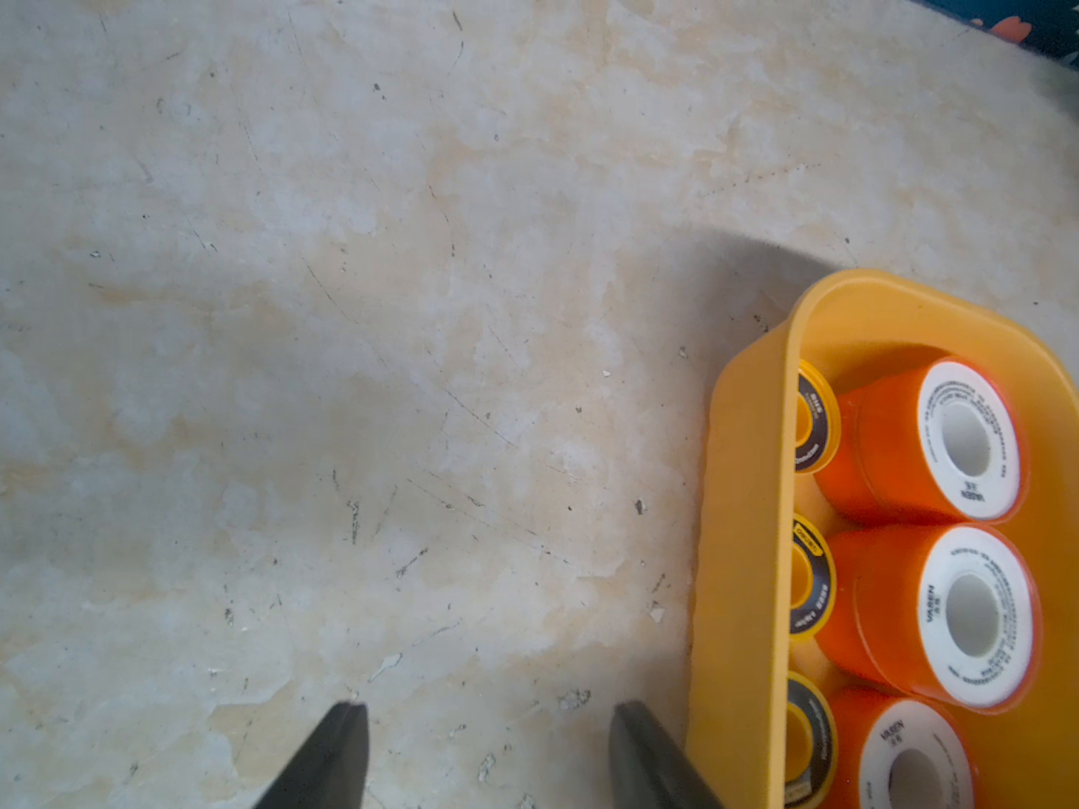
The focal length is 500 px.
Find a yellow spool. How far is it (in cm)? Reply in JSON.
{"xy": [817, 411], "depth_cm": 23.8}
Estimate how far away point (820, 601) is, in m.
0.221
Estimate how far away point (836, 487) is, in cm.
24.3
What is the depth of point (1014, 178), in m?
0.347
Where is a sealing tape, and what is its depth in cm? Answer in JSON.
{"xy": [930, 463], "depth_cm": 21.0}
